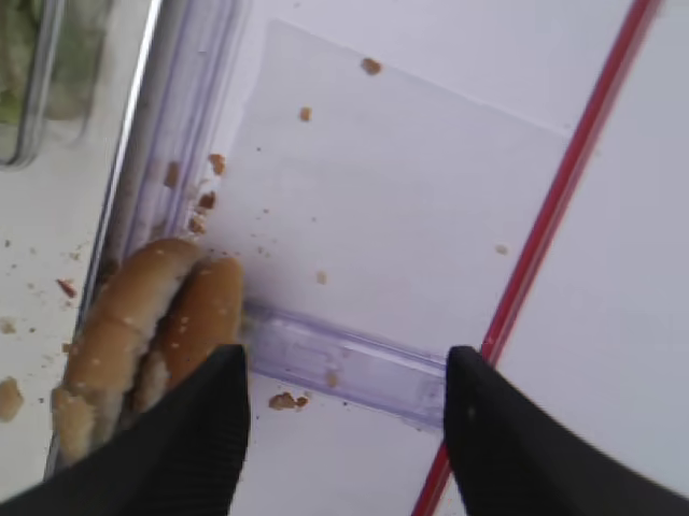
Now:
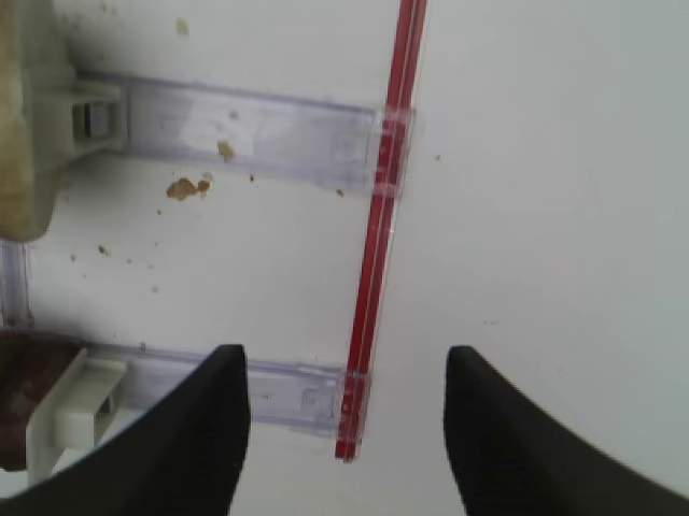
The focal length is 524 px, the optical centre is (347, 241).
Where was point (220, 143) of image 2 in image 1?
[328, 371]
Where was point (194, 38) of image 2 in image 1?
[329, 291]
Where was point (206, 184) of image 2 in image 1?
[304, 400]
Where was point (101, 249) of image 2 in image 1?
hidden
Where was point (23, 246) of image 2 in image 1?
hidden
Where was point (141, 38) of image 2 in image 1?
[285, 283]
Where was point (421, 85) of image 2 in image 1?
[504, 361]
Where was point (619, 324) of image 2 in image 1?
out of view
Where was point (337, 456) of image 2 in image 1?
out of view
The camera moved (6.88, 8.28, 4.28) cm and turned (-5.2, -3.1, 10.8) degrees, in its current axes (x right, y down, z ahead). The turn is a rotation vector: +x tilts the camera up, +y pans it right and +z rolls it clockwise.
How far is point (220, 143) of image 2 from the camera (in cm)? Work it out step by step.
Match in image 1: (328, 371)
Lens distortion: small
Without the rotation = (328, 371) rotated by (5.2, 3.1, -10.8) degrees = (376, 320)
Parallax in y = 320 - 143 = 177 px
Pixels from centre = 320 - 241 = 79 px
Depth = (focal length × move down - pixels from centre × move ahead) / parallax = (524 × 8.28 - 79 × 4.28) / 177 = (4338.72 - 338.12) / 177 = 4000.6 / 177 = 22.6 cm
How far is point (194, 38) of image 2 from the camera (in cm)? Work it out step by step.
Match in image 1: (329, 291)
Lens distortion: small
Without the rotation = (329, 291) rotated by (5.2, 3.1, -10.8) degrees = (362, 243)
Parallax in y = 243 - 38 = 205 px
Pixels from centre = 243 - 241 = 2 px
Depth = (focal length × move down - pixels from centre × move ahead) / parallax = (524 × 8.28 - 2 × 4.28) / 205 = (4338.72 - 8.56) / 205 = 4330.16 / 205 = 21.1 cm
